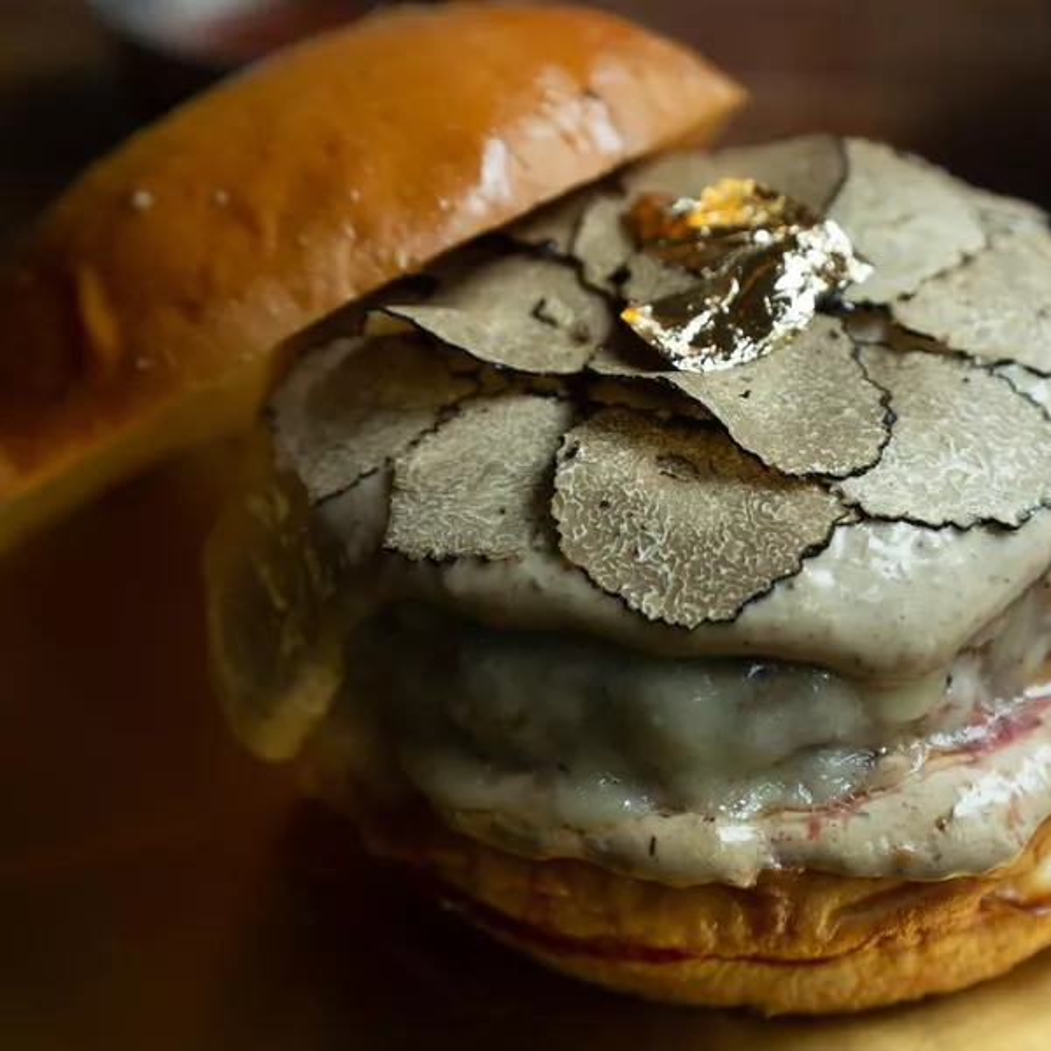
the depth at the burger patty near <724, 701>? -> Around 25.4 cm.
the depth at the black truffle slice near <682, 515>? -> Around 25.0 cm.
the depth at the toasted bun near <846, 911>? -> Around 26.7 cm.
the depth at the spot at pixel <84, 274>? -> Around 28.0 cm.
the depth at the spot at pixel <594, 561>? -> Around 24.8 cm.
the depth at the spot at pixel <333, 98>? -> Around 28.7 cm.
